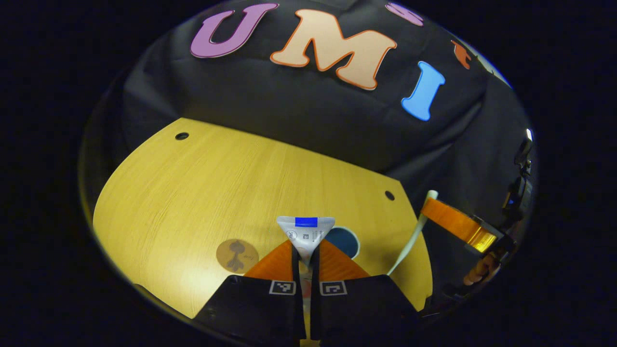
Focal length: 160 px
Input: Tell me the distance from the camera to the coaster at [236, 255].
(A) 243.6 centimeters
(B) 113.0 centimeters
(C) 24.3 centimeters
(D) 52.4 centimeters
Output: (C)
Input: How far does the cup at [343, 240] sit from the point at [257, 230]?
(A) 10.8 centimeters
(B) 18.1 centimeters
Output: (B)
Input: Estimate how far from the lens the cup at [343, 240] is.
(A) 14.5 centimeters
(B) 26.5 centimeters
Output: (B)
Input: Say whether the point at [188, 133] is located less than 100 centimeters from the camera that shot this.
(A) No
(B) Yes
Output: (B)
